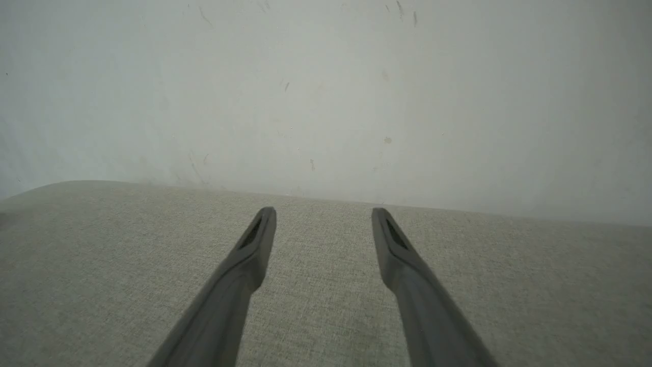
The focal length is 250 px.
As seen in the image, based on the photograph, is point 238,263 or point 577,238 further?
point 577,238

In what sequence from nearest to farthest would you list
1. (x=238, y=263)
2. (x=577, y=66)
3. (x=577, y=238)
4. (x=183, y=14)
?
(x=238, y=263)
(x=577, y=238)
(x=577, y=66)
(x=183, y=14)

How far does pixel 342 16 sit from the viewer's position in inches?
12.08

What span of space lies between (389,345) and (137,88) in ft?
1.888

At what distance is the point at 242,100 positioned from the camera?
0.409 meters

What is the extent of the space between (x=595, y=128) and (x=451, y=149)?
0.161 metres

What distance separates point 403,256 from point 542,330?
145 mm

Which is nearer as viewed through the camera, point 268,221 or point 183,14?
point 268,221

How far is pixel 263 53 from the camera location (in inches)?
14.12

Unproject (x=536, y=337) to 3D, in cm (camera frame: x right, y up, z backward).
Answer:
(12.7, -9.3, -14.3)

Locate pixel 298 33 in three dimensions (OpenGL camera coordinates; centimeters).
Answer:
(-3.5, 19.8, -33.1)

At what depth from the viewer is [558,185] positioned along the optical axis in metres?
0.325

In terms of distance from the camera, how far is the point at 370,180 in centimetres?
41.0

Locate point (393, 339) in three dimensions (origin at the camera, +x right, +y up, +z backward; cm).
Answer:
(4.1, -9.4, -14.8)

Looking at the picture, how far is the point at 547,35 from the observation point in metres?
0.257

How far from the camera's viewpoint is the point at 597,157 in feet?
0.971

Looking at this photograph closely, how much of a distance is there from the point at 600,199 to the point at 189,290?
490 mm

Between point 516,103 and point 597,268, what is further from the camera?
point 516,103

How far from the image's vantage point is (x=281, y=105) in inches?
15.45

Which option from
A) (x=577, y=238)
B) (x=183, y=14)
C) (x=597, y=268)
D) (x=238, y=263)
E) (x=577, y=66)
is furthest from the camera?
(x=183, y=14)

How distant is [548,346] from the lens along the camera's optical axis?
0.138m

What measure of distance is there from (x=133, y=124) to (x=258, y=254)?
59.7cm

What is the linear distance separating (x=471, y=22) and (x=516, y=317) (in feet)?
0.960
